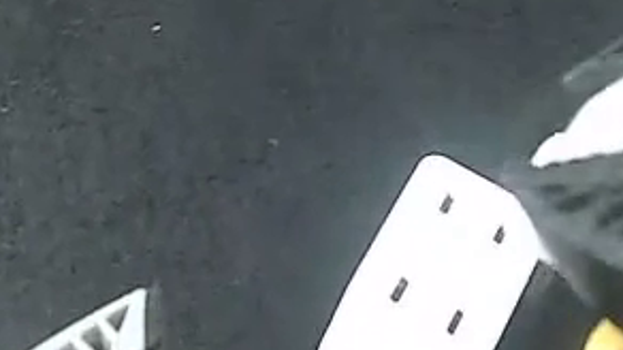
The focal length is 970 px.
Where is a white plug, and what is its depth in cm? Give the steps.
Location: (432, 295)
Endpoints: (358, 269), (493, 348)
Span in the image = √((493 − 358)² + (348 − 269)²) = 156 px
Physical span ≈ 2.9 cm
Depth = focal length × physical span / span in the image = 970 × 2.9 / 156 = 18.0 cm
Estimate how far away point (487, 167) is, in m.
0.225
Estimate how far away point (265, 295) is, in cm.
21.4
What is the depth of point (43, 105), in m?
0.239
